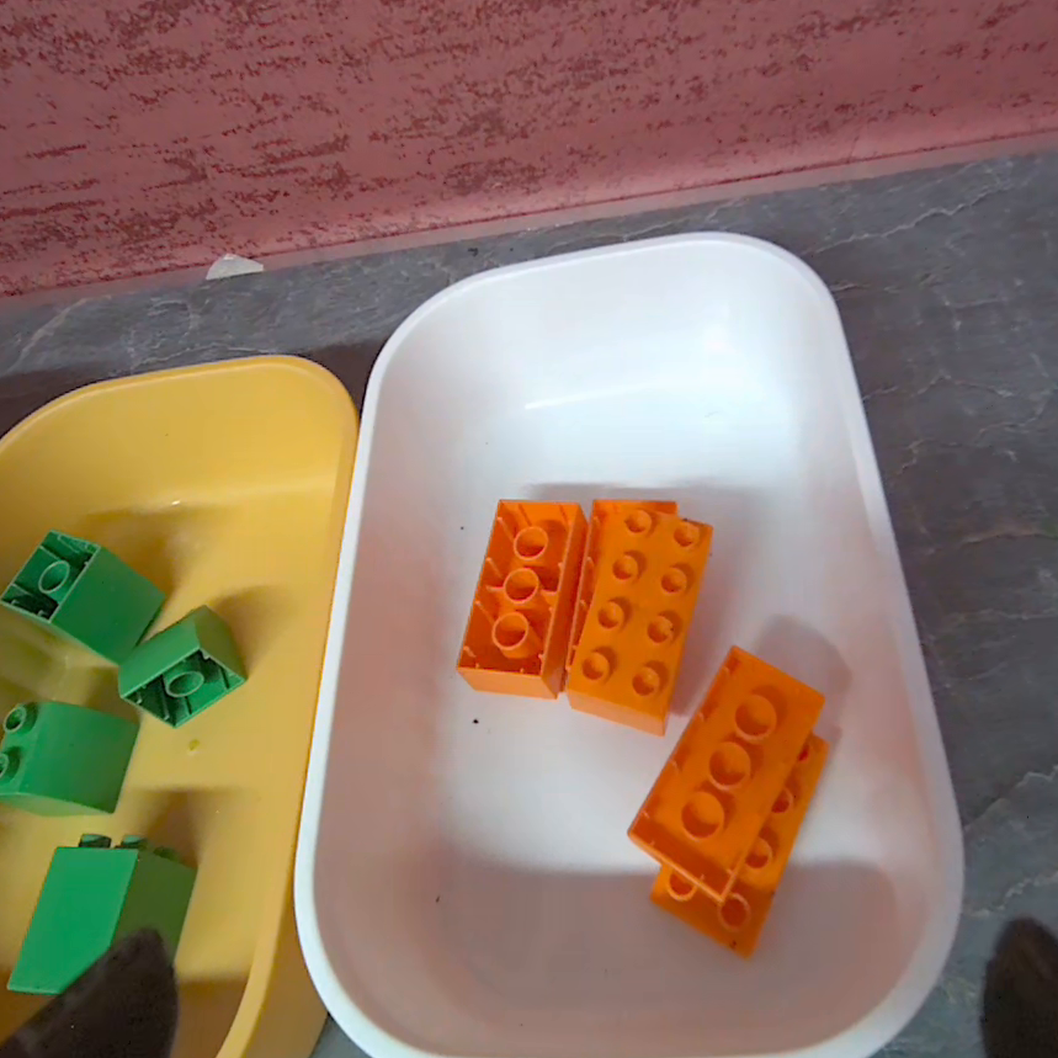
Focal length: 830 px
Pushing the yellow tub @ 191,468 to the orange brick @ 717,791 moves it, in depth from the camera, closer
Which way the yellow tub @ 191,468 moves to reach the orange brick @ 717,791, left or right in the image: right.
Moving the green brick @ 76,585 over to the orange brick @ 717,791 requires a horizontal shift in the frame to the right.
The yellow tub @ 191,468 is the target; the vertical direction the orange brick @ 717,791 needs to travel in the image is up.
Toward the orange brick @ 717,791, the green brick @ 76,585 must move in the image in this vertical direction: down.
